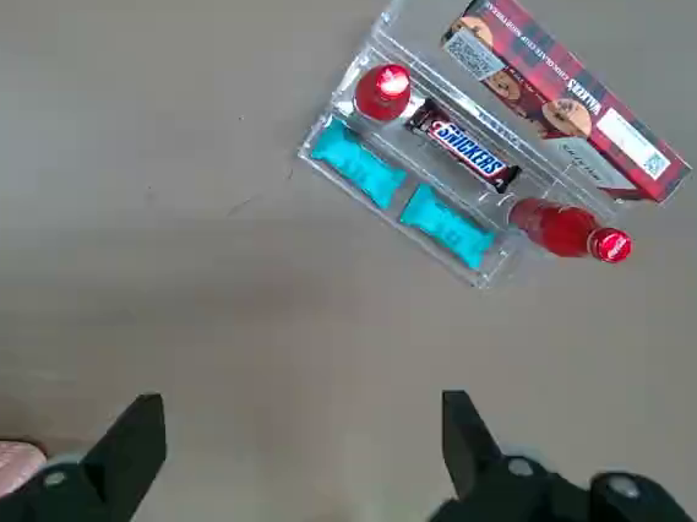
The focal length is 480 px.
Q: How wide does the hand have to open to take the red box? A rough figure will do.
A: Approximately 7 cm
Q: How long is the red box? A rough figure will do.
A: Approximately 25 cm
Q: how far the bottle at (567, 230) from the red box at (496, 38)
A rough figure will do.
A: Approximately 19 cm
